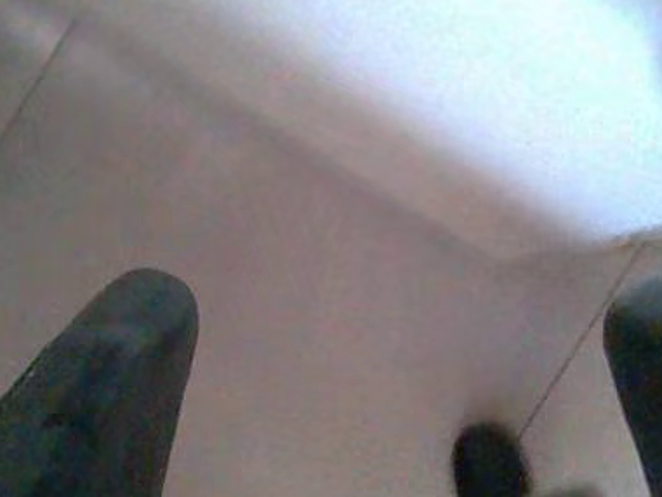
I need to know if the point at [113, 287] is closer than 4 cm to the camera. No
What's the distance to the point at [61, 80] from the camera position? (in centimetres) Around 67.3 cm
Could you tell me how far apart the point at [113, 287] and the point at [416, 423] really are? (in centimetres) Around 54.2 cm
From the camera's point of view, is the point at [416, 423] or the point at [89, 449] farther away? The point at [416, 423]
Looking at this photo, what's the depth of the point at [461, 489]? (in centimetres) Around 59.7 cm
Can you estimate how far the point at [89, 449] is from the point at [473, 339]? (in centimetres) Around 56.4 cm
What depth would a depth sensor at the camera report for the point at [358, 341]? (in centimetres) Around 62.0 cm
